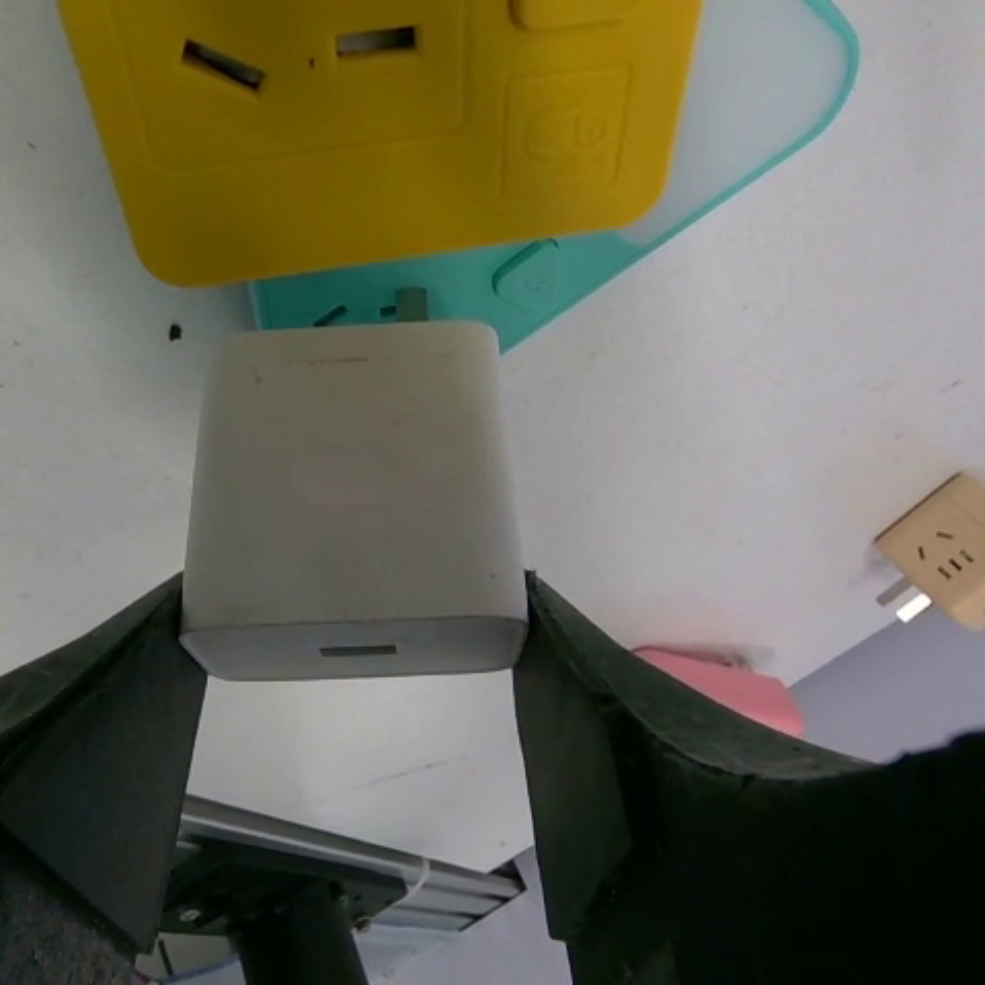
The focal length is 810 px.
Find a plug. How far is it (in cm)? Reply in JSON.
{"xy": [957, 544], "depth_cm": 40.7}
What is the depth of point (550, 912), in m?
0.108
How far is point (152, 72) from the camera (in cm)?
7.1
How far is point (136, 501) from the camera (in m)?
0.221
